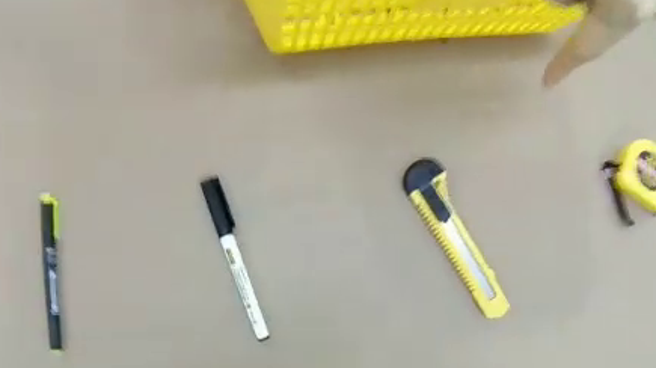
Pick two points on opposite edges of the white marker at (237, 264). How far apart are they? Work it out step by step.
True size: about 13.4 cm
Opposite edges: (208, 178), (263, 338)
Size in pixels = sqrt((263 - 208)^2 + (338 - 178)^2) = 169 px
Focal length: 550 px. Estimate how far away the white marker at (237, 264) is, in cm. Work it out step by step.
Depth = focal length * true size / size in pixels = 550 * 13.4 / 169 = 43.6 cm
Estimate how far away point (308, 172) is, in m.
0.440
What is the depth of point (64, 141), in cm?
44.5
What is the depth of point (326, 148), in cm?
44.1
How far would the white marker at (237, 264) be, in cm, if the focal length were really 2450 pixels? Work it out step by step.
Depth = focal length * true size / size in pixels = 2450 * 13.4 / 169 = 194.3 cm
